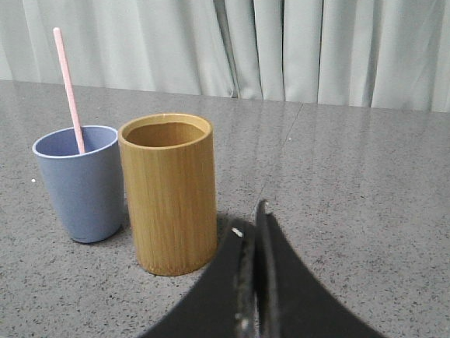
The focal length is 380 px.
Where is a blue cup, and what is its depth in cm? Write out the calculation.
Pixel: (83, 182)
Endpoints: (73, 128), (87, 242)
Size in pixels = sqrt((87 - 73)**2 + (242 - 128)**2) = 115 px
True size ~ 11.9 cm
Depth = focal length * true size / size in pixels = 380 * 11.9 / 115 = 39.3 cm
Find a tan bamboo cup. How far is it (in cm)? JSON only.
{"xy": [166, 147], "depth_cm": 30.6}
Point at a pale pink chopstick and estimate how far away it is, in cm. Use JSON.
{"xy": [57, 34], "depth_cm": 40.8}
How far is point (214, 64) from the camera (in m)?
0.855
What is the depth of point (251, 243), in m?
0.096
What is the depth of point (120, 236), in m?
0.409
